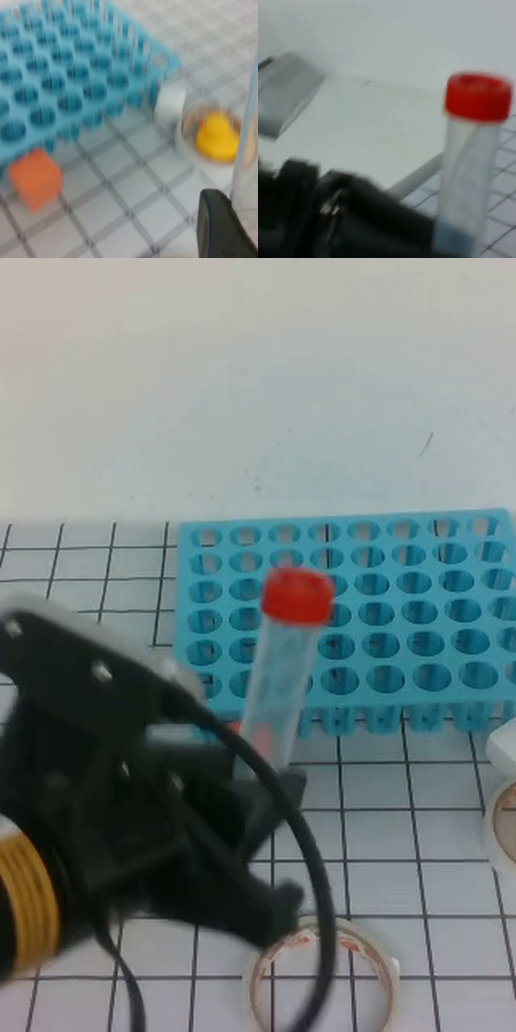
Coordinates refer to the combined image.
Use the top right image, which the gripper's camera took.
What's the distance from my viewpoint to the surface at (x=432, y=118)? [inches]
38.2 in
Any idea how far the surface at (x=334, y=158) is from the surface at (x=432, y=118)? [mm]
174 mm
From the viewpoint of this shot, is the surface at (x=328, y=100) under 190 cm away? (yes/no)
yes
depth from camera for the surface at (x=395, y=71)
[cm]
112.0 cm
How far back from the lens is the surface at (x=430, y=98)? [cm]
103.9 cm
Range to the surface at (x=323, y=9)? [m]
1.203 m
